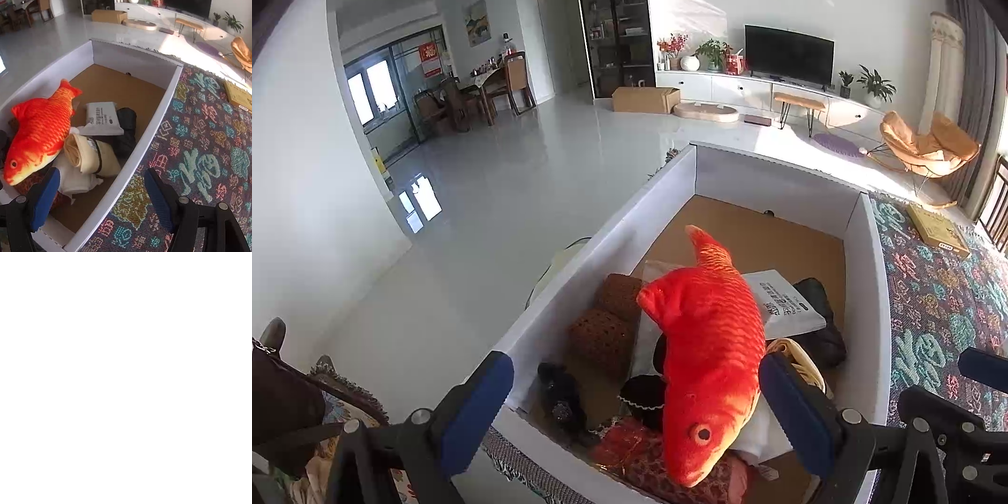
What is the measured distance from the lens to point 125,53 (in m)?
0.418

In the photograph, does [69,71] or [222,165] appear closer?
[222,165]

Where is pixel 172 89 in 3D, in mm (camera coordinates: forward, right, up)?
(304, 104, 78)

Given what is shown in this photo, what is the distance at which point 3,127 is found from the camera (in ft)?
0.843

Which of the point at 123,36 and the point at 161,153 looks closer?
the point at 161,153

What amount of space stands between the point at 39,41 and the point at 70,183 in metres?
2.811

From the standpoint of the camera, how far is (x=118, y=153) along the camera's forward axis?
11.50 inches

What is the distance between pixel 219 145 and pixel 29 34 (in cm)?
370.6

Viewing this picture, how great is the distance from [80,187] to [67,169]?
0.121ft

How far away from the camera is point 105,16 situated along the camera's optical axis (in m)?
2.213

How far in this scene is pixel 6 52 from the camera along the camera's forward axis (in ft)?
6.147

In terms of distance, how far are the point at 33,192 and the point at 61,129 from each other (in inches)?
6.32

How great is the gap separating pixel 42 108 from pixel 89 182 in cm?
15.0

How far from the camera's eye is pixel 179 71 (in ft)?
1.159

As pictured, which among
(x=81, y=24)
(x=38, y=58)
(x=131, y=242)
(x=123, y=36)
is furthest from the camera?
(x=81, y=24)

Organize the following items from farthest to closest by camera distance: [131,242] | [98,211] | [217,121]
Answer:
[217,121]
[131,242]
[98,211]

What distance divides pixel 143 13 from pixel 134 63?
265.0 cm

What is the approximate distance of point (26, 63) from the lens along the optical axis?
158.5cm

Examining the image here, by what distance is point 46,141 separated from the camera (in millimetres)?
192

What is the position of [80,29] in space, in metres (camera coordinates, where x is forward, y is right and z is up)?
(2.169, -0.732, 1.769)

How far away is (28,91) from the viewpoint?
0.969 feet

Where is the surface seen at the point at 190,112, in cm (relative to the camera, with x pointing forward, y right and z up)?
(40.9, 19.2, 4.1)

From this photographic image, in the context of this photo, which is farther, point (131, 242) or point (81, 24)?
point (81, 24)
